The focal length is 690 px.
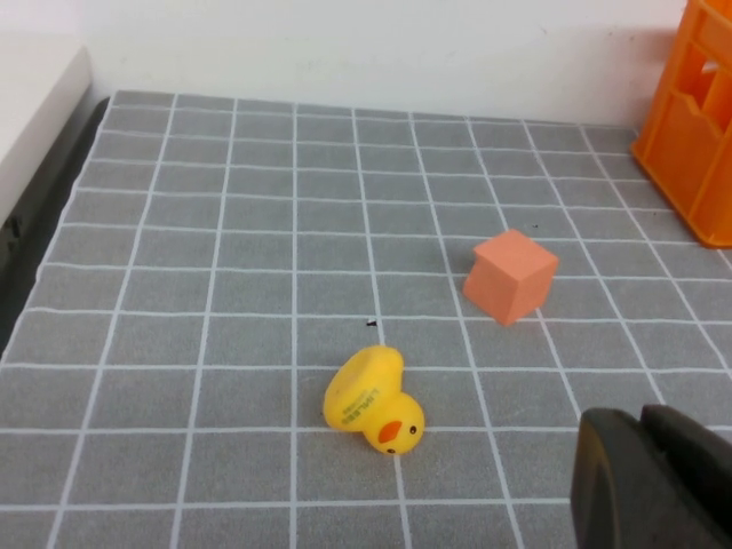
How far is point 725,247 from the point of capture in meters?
0.48

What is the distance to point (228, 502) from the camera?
303mm

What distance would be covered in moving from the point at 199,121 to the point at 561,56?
0.30 meters

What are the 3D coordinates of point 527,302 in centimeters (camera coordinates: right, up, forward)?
(9.7, -1.1, 40.5)

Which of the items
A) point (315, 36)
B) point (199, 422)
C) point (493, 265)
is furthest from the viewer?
point (315, 36)

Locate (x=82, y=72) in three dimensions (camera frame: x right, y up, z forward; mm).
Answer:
(-224, 170, 561)

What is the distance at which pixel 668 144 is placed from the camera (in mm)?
516

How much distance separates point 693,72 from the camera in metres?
0.49

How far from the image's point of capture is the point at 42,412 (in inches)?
13.00

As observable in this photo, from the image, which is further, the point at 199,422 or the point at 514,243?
the point at 514,243

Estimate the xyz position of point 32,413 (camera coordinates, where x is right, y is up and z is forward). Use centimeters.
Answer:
(-15.6, -6.1, 32.9)

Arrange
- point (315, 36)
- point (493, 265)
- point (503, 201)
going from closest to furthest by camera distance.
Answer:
point (493, 265) < point (503, 201) < point (315, 36)

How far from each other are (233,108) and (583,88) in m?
0.30

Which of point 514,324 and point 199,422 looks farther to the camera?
point 514,324

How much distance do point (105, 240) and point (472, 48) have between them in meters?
0.33

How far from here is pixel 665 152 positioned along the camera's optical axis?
1.712 ft

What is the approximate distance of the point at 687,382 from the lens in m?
0.38

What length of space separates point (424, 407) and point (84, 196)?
273mm

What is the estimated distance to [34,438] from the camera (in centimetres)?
31.9

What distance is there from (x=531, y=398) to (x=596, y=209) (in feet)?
0.66

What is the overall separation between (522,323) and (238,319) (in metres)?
0.17

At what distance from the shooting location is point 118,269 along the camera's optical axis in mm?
412
